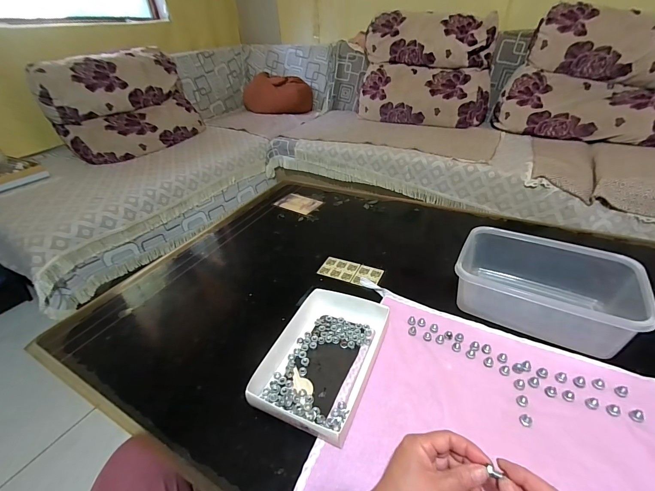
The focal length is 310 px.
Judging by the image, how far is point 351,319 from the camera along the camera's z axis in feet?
1.682

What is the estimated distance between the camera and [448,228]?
28.16 inches

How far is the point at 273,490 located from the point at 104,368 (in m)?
0.312

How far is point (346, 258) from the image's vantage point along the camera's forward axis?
660 mm

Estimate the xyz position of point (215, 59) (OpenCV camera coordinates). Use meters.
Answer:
(-0.665, -1.104, 1.826)

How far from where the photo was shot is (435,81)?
1491mm

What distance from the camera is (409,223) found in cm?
75.7

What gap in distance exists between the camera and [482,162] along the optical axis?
1127mm

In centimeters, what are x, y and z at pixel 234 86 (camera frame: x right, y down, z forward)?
(-58.5, -100.4, 193.3)

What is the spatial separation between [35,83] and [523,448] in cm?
157.5

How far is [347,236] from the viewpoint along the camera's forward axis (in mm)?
732

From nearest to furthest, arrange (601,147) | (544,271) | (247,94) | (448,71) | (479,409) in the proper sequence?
1. (479,409)
2. (544,271)
3. (601,147)
4. (448,71)
5. (247,94)

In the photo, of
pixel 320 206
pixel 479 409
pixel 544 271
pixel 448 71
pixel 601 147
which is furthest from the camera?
pixel 448 71

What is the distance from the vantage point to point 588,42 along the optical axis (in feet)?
4.179

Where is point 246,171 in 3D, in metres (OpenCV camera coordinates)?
(-0.387, -0.354, 1.462)

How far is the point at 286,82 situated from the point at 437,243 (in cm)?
157.7

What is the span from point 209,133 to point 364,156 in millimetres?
807

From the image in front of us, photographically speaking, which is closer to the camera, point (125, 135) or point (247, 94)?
point (125, 135)

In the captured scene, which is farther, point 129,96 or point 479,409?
point 129,96

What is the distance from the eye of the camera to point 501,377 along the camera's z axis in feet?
1.366

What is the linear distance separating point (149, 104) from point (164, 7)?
0.738 metres

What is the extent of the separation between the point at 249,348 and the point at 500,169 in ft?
3.513
